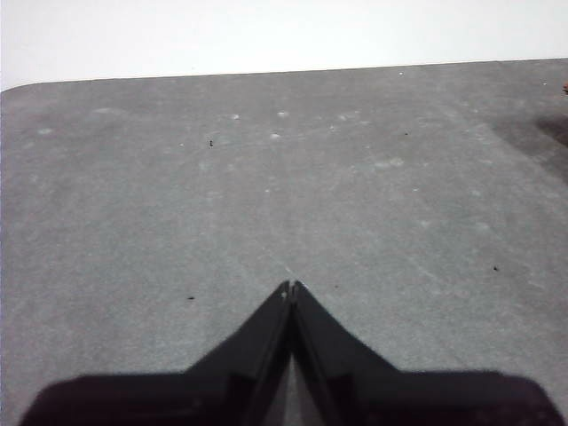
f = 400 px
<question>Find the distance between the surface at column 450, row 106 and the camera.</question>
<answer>21.9 inches</answer>
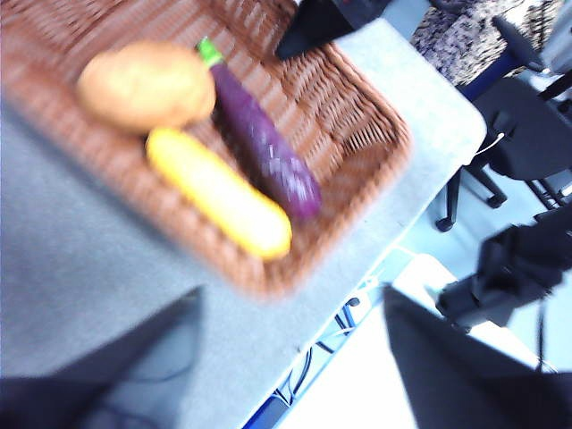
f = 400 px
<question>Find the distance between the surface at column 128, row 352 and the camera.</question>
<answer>2.8 inches</answer>
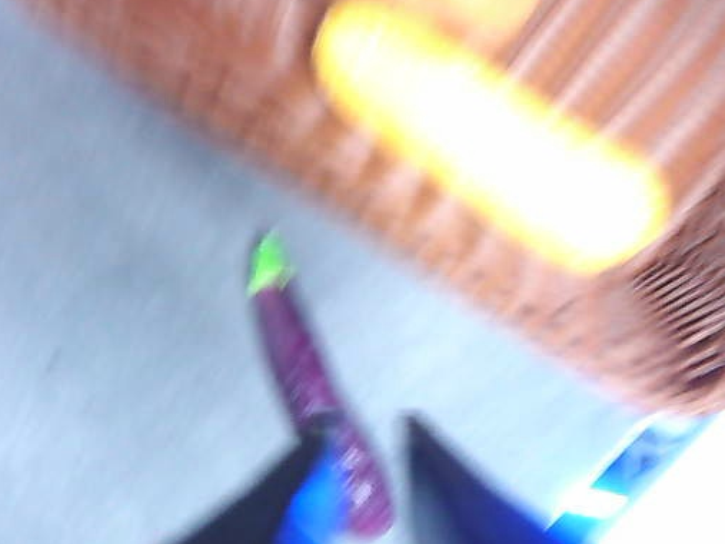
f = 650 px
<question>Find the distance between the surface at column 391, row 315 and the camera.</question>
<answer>14.6 inches</answer>
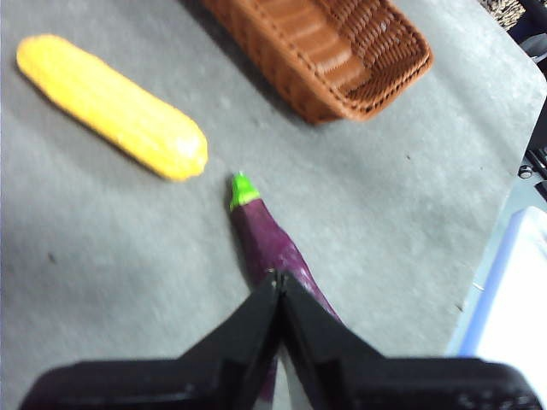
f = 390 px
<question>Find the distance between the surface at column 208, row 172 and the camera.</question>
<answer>11.6 inches</answer>
